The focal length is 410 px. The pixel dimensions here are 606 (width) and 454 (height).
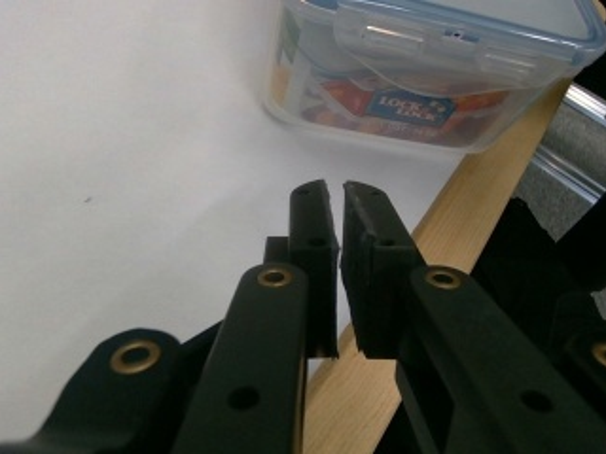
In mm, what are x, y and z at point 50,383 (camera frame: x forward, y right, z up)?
(115, -71, -44)

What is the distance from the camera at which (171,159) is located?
0.161 metres

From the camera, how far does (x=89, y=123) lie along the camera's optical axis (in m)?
0.160

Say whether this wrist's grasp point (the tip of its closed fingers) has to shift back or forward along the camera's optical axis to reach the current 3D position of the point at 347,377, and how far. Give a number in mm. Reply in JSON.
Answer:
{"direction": "forward", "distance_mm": 24}

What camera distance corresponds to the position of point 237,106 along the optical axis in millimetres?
182

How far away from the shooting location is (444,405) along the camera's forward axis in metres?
0.068

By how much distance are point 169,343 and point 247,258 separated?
0.085 metres

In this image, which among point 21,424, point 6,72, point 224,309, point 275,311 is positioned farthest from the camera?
point 6,72

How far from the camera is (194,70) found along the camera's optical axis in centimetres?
18.7

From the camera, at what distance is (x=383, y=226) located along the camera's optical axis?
8.9 cm

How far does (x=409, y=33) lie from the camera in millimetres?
140

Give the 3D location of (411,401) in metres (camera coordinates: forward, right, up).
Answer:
(0.074, 0.020, -0.032)

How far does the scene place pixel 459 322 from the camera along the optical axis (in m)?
0.065

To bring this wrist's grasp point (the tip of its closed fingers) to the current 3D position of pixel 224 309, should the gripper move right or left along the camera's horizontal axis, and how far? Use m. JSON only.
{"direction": "left", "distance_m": 0.037}

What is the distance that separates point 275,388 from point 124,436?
0.019m

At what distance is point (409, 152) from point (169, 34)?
127mm

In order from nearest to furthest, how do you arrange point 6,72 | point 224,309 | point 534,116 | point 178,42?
point 224,309
point 6,72
point 178,42
point 534,116

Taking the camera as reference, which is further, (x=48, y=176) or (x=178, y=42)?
(x=178, y=42)

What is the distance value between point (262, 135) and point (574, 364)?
0.473 feet

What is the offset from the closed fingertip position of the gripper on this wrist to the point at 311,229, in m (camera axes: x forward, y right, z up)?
(-0.022, -0.009, 0.001)

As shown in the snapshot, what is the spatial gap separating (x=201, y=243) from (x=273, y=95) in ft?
0.236

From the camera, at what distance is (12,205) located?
0.449 feet

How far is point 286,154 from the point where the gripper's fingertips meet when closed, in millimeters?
74

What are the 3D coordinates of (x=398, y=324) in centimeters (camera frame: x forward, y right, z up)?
(8.3, 1.9, -2.0)

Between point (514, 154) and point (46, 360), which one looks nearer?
point (46, 360)

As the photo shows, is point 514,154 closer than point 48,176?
No

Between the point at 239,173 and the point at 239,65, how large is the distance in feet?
0.208
